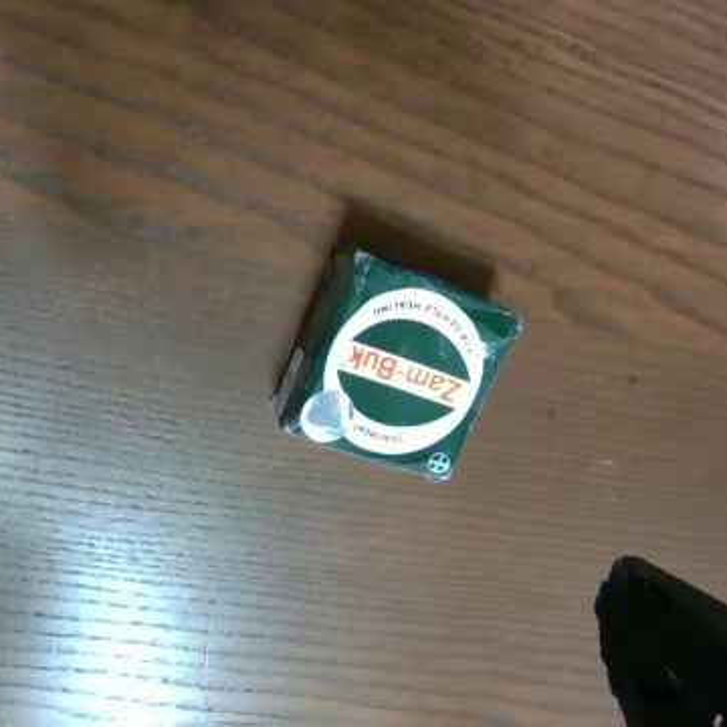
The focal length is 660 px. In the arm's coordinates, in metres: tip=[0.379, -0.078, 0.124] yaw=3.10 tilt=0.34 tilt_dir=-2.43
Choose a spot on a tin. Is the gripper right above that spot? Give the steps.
Tin: at (396, 368)
Going straight down, the gripper lands at: (174, 379)
Gap right in the picture: about 0.068 m
Gap up in the picture: about 0.006 m
Picture right, in the arm's axes = (cos(yaw), sin(yaw)) = (cos(3.10), sin(3.10)) = (-0.999, 0.042)
Picture up, in the arm's axes = (-sin(yaw), cos(yaw)) = (-0.042, -0.999)
Move = gap right * picture right + gap up * picture up = 0.068 * (-0.999, 0.042) + 0.006 * (-0.042, -0.999) = (-0.068, -0.003) m
Target = tip + move = (0.379, -0.078) + (-0.068, -0.003) = (0.311, -0.081) m
Distance to move = sqrt((-0.068)^2 + (-0.003)^2) = 0.068 m
Lined up (within 0.02 m)? 0.068 >= 0.02, so no
